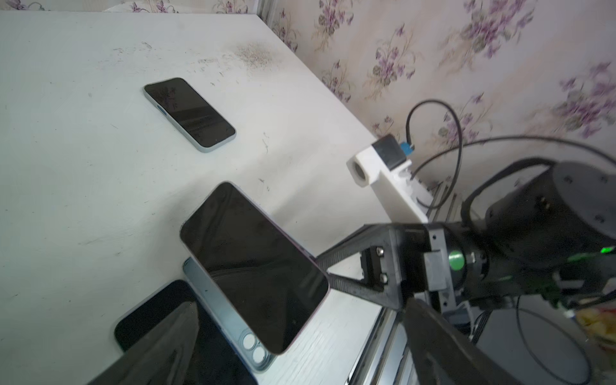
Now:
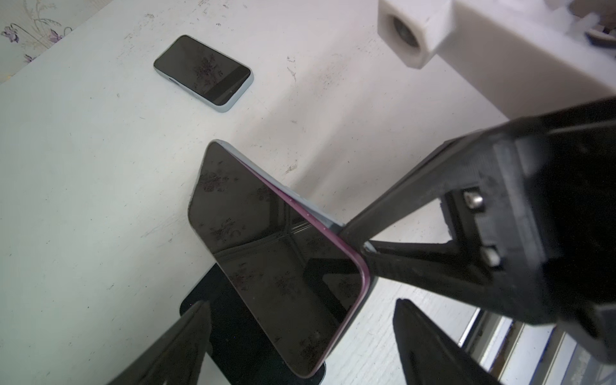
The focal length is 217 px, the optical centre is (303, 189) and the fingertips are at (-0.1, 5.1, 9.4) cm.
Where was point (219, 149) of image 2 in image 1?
[235, 189]
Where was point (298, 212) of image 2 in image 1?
[293, 244]
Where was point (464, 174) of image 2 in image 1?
[378, 239]
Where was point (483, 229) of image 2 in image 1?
[382, 265]
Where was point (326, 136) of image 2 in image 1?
[283, 199]
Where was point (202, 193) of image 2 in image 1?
[200, 217]
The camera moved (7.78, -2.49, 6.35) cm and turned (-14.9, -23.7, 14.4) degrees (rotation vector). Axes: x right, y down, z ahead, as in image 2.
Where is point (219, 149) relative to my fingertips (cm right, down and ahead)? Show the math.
In image 1: (235, 189)
Lens distortion: small
Corrected for the turn = (235, 189) rotated by (14.9, 23.7, -14.4) degrees = (321, 138)
Shift in x = 321 − 219 = 102 px
Pixels from centre = 321 − 303 = 18 px
Depth = (focal length × move right − pixels from centre × move ahead) ÷ shift = (217 × 7.78 − 18 × 6.35) ÷ 102 = (1688.26 − 114.3) ÷ 102 = 1573.96 ÷ 102 = 15.4 cm
Right of the camera ≈ -6.0 cm
Down from the camera ≈ -2.7 cm
From the fingertips = (right, down, depth) − fingertips = (-6.0, -2.7, 15.4) − (-0.1, 5.1, 9.4) = (-5.9, -7.8, 6.0) cm
Would closing now pinch that exact spot? no
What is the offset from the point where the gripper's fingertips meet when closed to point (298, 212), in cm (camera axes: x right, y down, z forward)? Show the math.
In image 1: (293, 244)
Lens distortion: small
Corrected for the turn = (293, 244) rotated by (14.9, 23.7, -14.4) degrees = (393, 177)
Shift in x = 393 − 298 = 95 px
Pixels from centre = 393 − 303 = 90 px
Depth = (focal length × move right − pixels from centre × move ahead) ÷ shift = (217 × 7.78 − 90 × 6.35) ÷ 95 = (1688.26 − 571.5) ÷ 95 = 1116.76 ÷ 95 = 11.8 cm
Right of the camera ≈ -0.3 cm
Down from the camera ≈ 1.1 cm
From the fingertips = (right, down, depth) − fingertips = (-0.3, 1.1, 11.8) − (-0.1, 5.1, 9.4) = (-0.2, -4.0, 2.4) cm
Would closing now pinch that exact spot? no
